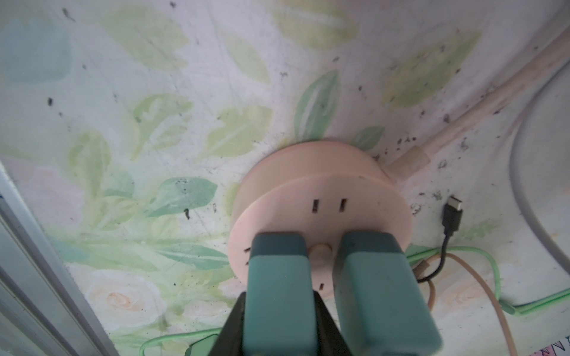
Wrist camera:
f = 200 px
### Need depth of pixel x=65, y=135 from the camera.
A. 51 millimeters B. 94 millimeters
B

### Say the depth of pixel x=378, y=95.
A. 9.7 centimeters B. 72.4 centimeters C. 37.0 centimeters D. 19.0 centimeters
A

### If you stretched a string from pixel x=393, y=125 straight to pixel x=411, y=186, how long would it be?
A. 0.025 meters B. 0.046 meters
B

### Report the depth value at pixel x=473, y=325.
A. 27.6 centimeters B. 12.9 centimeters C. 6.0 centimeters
A

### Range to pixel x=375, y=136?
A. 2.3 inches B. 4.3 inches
B

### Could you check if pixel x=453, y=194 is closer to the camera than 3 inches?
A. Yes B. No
B

